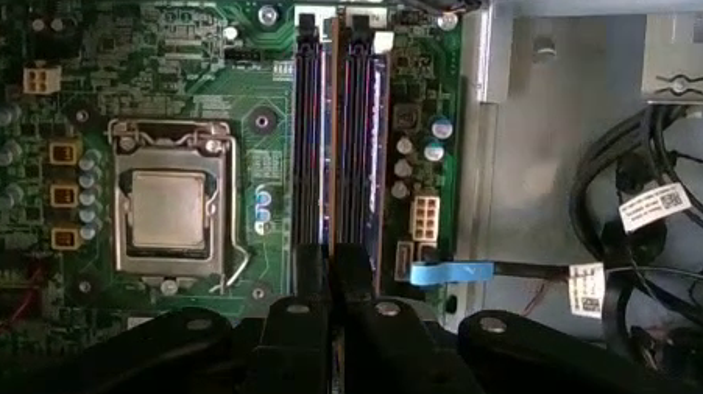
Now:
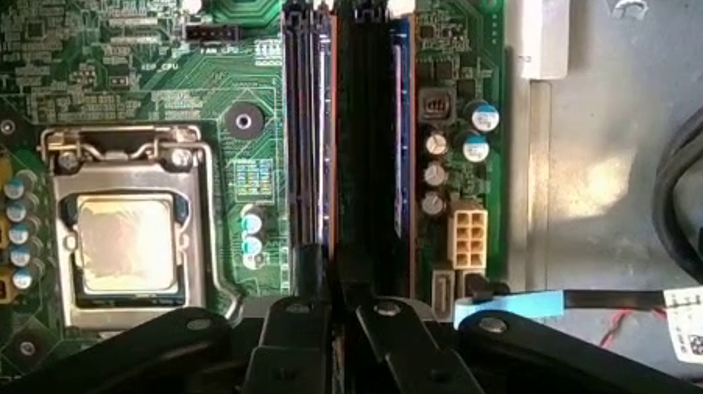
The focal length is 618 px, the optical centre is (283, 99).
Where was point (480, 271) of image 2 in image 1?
[433, 243]
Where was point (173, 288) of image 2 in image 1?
[201, 245]
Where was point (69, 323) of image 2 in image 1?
[119, 268]
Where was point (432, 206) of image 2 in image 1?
[399, 192]
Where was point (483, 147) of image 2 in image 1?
[439, 150]
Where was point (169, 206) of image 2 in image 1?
[202, 182]
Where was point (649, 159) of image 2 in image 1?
[568, 167]
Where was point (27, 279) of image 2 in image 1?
[91, 232]
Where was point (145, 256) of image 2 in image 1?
[181, 219]
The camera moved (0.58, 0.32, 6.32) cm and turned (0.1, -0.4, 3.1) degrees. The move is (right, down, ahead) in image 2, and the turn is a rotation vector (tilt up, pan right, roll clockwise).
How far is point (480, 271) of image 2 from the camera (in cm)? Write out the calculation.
In image 1: (433, 243)
Lens distortion: small
With the camera's turn undone = (433, 243) rotated by (-0.1, 0.4, -3.1) degrees = (445, 236)
Parallax in x = 445 - 480 = -35 px
Pixels from centre = 445 - 283 = 162 px
Depth = (focal length * move right - pixels from centre * move ahead) / parallax = (618 * 0.58 - 162 * 6.32) / (-35) = (358.44 - 1023.84) / (-35) = -665.4 / (-35) = 19.0 cm
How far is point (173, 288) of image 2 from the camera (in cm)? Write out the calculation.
In image 1: (201, 245)
Lens distortion: small
With the camera's turn undone = (201, 245) rotated by (-0.1, 0.4, -3.1) degrees = (213, 250)
Parallax in x = 213 - 173 = 40 px
Pixels from centre = 213 - 283 = -70 px
Depth = (focal length * move right - pixels from centre * move ahead) / parallax = (618 * 0.58 - (-70) * 6.32) / 40 = (358.44 - (-442.4)) / 40 = 800.84 / 40 = 20.0 cm
